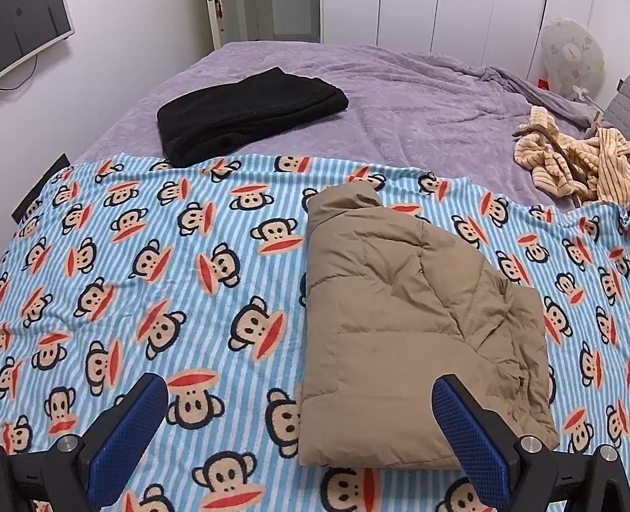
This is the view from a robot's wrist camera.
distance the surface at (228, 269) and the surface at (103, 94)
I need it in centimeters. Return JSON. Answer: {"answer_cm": 160.0}
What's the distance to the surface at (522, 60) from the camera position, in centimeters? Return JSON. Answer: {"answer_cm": 158.2}
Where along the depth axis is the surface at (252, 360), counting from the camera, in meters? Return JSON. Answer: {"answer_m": 0.371}
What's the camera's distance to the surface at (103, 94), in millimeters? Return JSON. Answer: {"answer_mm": 1284}
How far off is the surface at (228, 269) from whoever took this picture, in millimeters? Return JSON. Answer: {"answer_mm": 450}
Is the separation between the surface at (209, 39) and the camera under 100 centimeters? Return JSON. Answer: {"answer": false}
